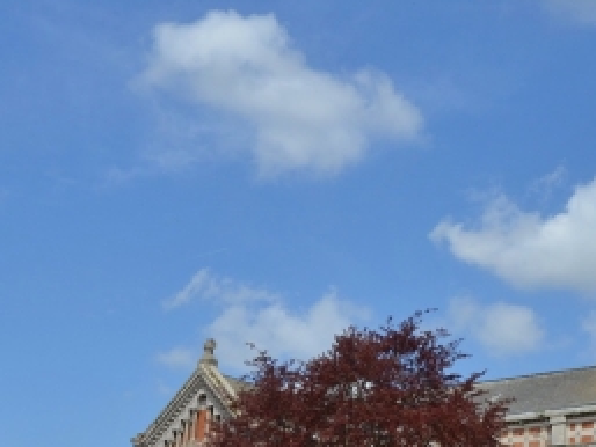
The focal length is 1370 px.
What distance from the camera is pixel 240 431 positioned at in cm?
4095

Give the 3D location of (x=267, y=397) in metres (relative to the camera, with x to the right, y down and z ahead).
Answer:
(-0.87, 5.15, 40.90)

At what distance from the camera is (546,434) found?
56.1 meters

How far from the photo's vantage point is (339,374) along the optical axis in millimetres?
40759

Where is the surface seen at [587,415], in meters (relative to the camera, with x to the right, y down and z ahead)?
(11.71, 7.82, 54.40)

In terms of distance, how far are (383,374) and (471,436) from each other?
3252 mm

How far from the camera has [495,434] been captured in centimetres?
4008

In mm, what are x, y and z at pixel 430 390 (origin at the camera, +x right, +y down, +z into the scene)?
(3932, 4998, 40752)

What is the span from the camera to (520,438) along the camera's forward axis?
57233mm

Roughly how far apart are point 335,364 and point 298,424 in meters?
2.15

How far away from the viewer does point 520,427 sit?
57.4 meters

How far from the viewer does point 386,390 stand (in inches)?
1577

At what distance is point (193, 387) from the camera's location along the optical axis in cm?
6218

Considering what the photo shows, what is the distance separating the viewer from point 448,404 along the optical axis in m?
39.8
